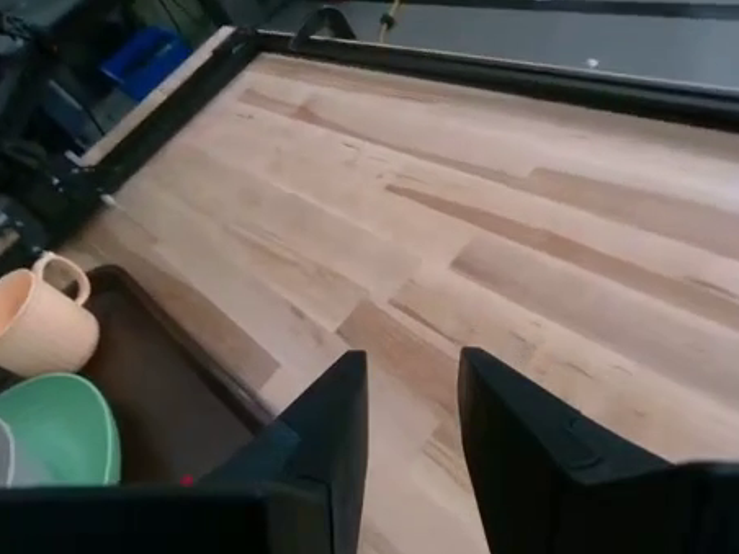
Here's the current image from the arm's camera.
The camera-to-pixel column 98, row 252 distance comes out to 64.6 cm.
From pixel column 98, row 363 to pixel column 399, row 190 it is 34.0 cm.
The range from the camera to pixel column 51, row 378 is 46.4 cm.
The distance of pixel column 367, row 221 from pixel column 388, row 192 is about 3.6 cm.
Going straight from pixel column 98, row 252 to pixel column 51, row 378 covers 22.5 cm.
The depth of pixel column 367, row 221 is 47.3 cm.
